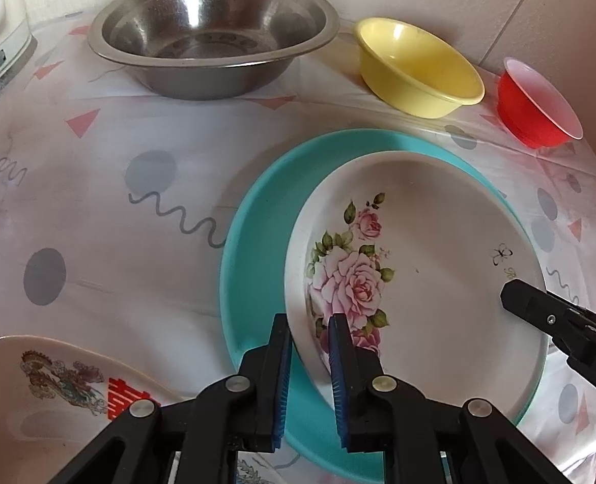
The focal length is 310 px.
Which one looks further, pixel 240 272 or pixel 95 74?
pixel 95 74

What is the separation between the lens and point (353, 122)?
20.2 centimetres

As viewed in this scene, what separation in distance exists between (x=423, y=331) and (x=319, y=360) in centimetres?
6.7

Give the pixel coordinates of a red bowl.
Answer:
(537, 105)

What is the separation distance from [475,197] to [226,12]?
0.24 metres

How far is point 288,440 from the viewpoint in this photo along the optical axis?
0.11 meters

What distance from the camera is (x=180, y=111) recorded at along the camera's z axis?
17.9 centimetres

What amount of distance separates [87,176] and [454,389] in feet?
0.76

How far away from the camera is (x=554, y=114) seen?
248 millimetres

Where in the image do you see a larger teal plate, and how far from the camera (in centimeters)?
(255, 242), 14.3 centimeters

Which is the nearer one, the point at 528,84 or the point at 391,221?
the point at 391,221

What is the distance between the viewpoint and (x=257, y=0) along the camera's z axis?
0.20 meters

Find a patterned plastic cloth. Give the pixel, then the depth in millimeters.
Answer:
[107,191], 148 millimeters

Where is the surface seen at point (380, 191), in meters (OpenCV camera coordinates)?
(0.044, -0.027, 0.162)

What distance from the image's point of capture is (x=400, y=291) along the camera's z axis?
0.15 metres

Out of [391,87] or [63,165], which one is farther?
[391,87]

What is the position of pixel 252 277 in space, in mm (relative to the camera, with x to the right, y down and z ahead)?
(-20, 15, 136)

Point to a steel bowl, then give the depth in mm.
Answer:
(214, 33), 221 mm

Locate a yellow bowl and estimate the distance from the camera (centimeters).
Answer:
(418,64), 24.1 centimeters

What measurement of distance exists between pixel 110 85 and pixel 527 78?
0.41m

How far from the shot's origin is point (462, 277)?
0.527 feet

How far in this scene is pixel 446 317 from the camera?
150 millimetres
